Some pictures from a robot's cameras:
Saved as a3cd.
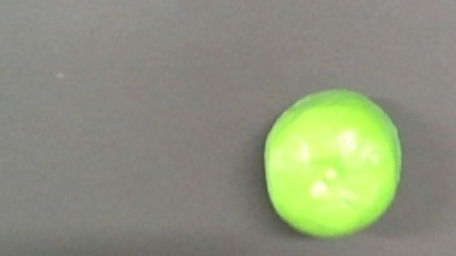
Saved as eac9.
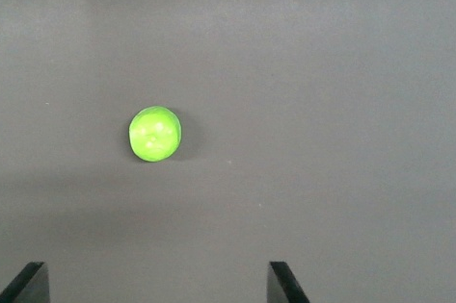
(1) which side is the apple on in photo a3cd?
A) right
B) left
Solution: A) right
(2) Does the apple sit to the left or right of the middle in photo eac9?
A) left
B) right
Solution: A) left
